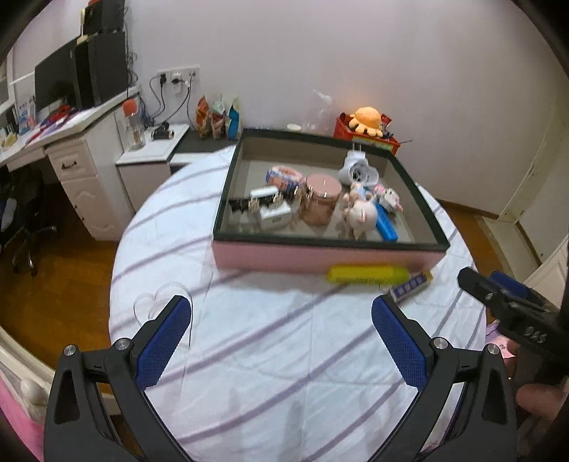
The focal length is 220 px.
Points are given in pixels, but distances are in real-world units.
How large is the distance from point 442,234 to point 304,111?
1083 millimetres

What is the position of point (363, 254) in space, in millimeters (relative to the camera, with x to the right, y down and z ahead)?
(88, 22, 216)

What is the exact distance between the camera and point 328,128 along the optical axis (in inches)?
44.48

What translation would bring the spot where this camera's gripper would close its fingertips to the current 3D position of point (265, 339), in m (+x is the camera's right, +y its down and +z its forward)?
(-0.013, 0.062, 0.055)

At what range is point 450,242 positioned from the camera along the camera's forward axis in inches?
11.90

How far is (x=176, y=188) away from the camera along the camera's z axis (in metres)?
0.30

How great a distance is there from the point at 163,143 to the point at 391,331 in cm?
115.7

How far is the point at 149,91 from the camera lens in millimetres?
874

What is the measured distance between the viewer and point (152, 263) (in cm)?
21.7

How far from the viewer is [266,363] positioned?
170 mm

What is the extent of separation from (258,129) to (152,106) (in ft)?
3.52

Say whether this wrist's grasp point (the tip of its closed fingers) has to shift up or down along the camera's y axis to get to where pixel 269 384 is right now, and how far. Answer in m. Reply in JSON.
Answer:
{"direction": "down", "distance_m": 0.096}

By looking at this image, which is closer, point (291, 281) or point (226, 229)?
point (291, 281)

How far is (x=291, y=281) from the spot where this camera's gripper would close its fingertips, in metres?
0.10

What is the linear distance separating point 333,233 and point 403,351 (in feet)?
0.71

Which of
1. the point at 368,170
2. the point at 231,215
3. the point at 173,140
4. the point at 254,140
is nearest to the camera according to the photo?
the point at 231,215

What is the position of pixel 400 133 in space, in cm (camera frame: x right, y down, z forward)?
(79.0, -65.3, 115.7)

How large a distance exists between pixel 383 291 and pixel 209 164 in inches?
13.04

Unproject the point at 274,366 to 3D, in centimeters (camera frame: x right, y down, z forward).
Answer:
(-0.4, 11.7, 17.0)

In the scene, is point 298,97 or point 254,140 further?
point 298,97

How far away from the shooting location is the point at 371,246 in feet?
0.68

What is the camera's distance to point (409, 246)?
8.38 inches

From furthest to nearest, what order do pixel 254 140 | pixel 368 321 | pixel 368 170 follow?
pixel 254 140
pixel 368 170
pixel 368 321

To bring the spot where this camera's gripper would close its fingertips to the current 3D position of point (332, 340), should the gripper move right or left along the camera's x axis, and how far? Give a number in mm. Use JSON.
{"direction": "right", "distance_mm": 52}

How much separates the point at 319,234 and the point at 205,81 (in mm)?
1112

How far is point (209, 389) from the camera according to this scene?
0.15m

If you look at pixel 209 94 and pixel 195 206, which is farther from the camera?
pixel 209 94
